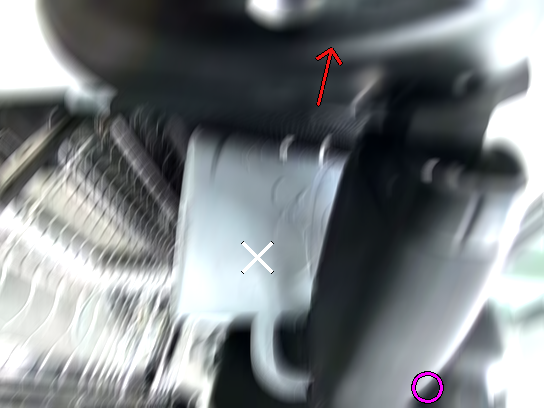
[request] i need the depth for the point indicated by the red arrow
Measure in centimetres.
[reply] 4.1 centimetres
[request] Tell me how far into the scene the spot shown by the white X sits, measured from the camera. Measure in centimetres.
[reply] 8.2 centimetres
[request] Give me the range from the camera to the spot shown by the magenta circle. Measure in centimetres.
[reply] 6.8 centimetres
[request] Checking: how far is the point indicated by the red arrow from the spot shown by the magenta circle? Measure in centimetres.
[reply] 8.4 centimetres
